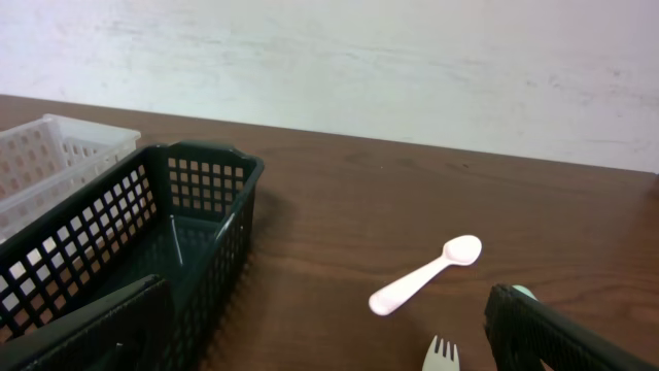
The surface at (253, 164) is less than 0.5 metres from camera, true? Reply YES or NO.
YES
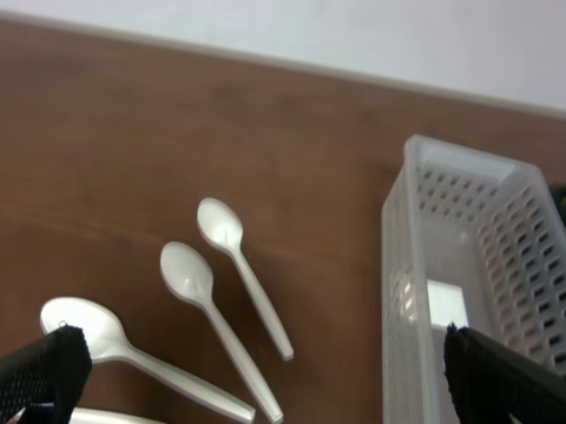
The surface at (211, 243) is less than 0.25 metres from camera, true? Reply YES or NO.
NO
